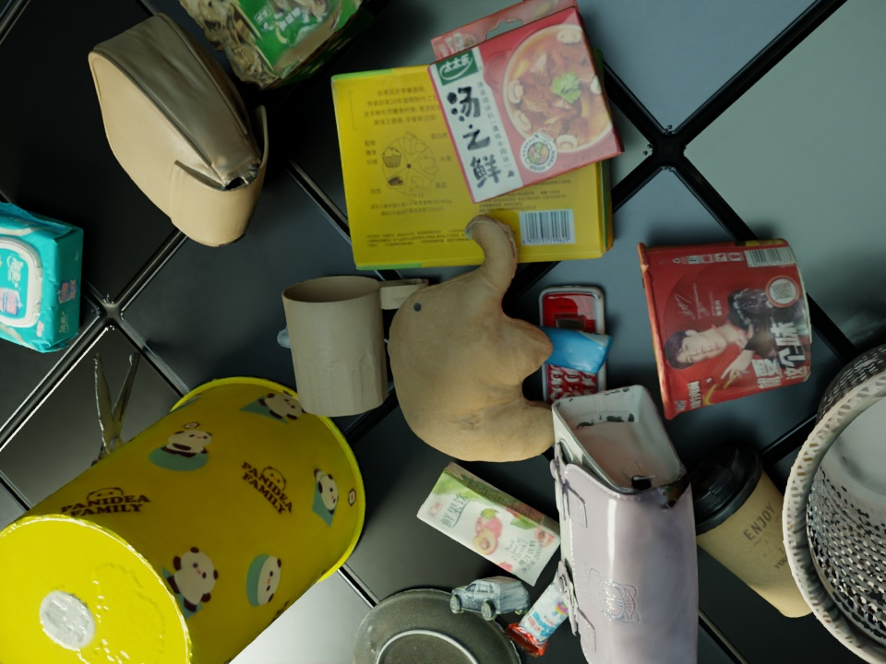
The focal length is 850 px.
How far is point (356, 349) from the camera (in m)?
0.70
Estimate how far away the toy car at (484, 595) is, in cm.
77.2
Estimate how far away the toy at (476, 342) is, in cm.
68.0
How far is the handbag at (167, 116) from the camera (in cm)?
67.5
